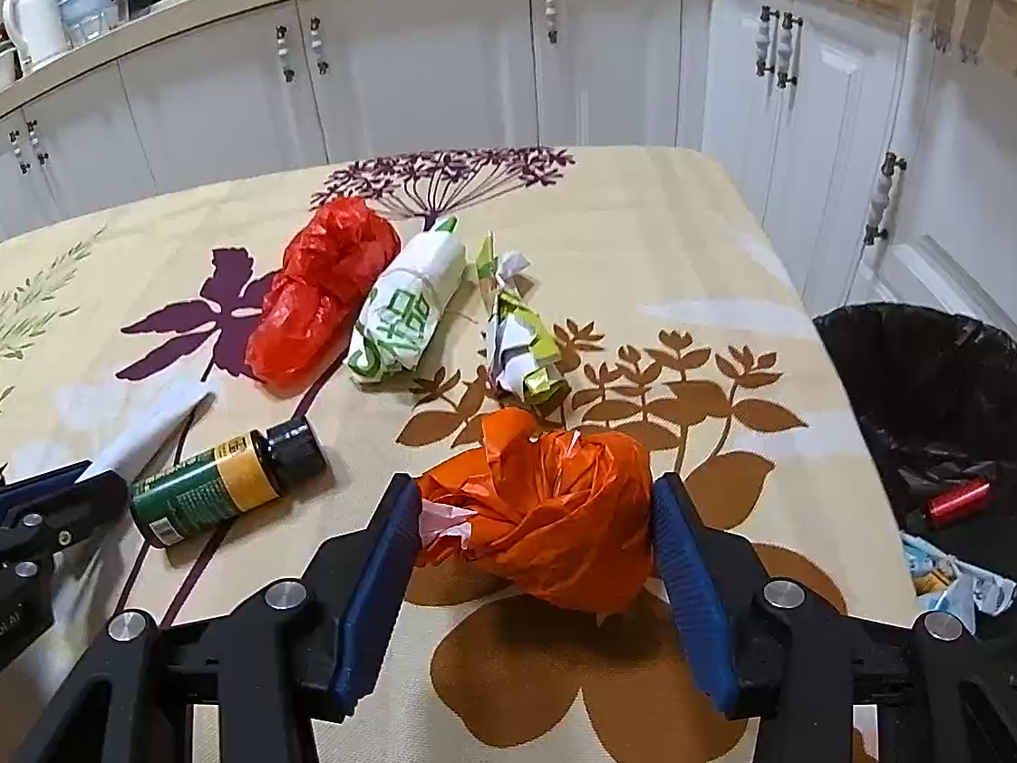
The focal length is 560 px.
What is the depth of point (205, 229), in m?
0.325
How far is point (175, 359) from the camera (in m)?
0.225
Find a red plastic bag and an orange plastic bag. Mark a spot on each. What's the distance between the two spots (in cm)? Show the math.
Red plastic bag: at (346, 245), depth ≈ 21.7 cm
Orange plastic bag: at (558, 507), depth ≈ 10.5 cm
Offset in the image plane ≈ 11.0 cm
Depth offset = 21.7 − 10.5 = 11.2 cm
Total distance = √(offset in the image plane² + depth offset²) = √(11.0² + 11.2²) = 15.7 cm
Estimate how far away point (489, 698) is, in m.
0.120
